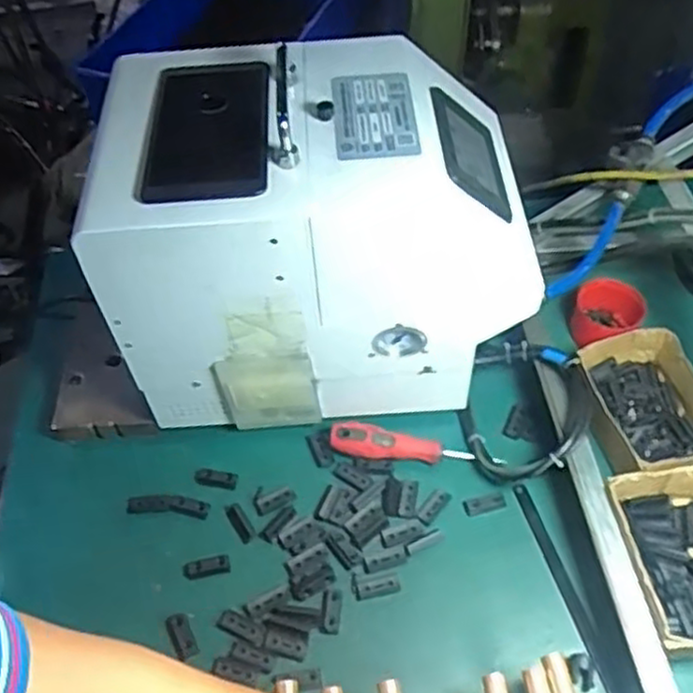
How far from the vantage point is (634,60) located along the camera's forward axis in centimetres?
174.9

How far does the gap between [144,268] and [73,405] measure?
27.5 centimetres

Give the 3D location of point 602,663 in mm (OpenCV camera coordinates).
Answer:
(200, 247, 588)

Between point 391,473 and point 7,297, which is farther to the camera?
point 7,297

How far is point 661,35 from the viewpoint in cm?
168.7

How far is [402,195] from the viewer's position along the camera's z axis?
534 millimetres

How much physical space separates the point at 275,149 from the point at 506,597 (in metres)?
0.415

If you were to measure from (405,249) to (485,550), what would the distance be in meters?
0.286

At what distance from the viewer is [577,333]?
2.661 ft

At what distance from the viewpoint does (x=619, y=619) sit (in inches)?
22.74

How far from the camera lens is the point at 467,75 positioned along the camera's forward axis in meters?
1.002

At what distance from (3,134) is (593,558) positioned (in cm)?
243.8

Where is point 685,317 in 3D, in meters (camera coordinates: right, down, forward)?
(0.394, -0.034, 0.867)

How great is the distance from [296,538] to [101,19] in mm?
2451

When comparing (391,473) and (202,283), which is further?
(391,473)

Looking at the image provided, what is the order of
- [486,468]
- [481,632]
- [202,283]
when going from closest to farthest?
[202,283]
[481,632]
[486,468]

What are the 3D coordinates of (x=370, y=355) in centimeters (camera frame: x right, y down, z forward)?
(2.1, 0.8, 64.6)

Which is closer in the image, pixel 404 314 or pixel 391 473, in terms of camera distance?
pixel 404 314

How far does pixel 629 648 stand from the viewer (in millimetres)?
567

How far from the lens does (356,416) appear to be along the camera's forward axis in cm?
72.7

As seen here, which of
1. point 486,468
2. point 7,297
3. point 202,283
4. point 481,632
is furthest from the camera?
point 7,297

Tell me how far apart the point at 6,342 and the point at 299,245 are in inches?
68.06

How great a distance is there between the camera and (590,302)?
2.570ft
